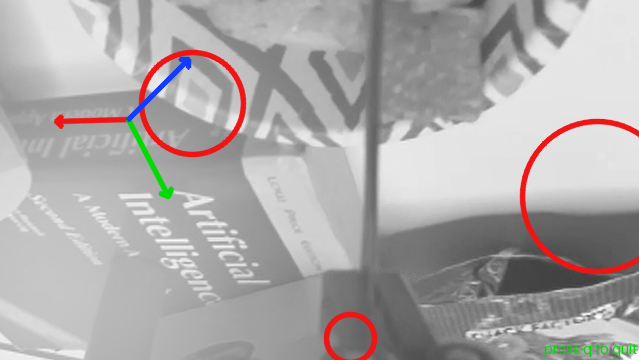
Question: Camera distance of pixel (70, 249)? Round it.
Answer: 37 centimetres.

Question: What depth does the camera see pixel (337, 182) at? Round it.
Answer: 34 centimetres.

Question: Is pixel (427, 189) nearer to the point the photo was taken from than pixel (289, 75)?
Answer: No.

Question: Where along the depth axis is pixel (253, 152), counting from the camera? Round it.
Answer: 29 centimetres.

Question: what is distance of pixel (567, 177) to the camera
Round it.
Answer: 35 centimetres.

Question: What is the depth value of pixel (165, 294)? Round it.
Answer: 38 centimetres.

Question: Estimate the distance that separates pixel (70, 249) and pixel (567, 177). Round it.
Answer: 23 centimetres.

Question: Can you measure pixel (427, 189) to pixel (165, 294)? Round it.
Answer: 13 centimetres.

